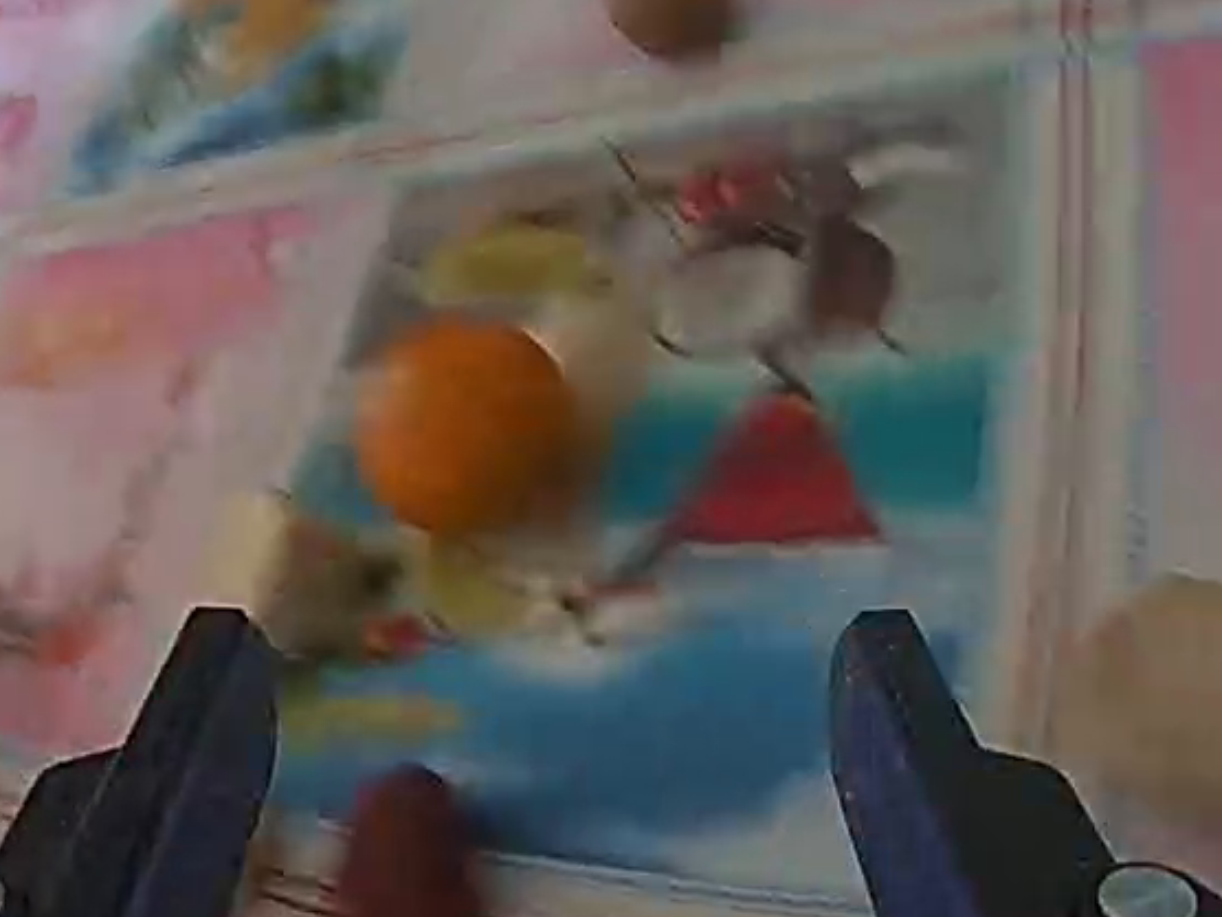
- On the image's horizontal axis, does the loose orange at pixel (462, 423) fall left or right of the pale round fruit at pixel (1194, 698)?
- left
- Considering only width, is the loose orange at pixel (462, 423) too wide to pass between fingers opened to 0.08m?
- no
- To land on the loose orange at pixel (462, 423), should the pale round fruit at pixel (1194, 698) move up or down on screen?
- up
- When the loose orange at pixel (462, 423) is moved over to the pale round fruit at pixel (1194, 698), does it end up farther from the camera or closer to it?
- closer
